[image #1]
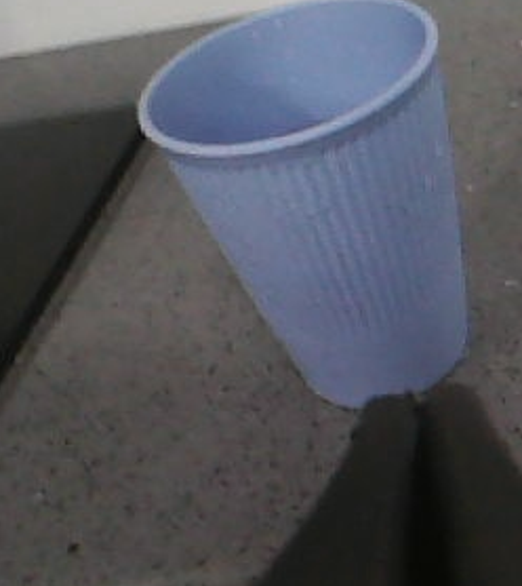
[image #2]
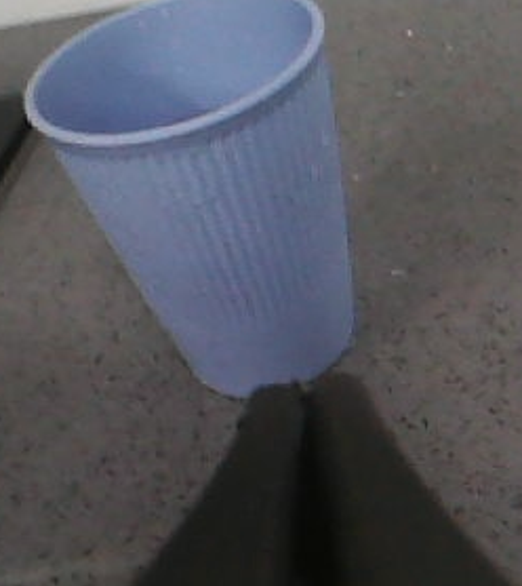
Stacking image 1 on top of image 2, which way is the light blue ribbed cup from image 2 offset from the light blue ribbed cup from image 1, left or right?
Left.
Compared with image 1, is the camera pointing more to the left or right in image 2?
Right.
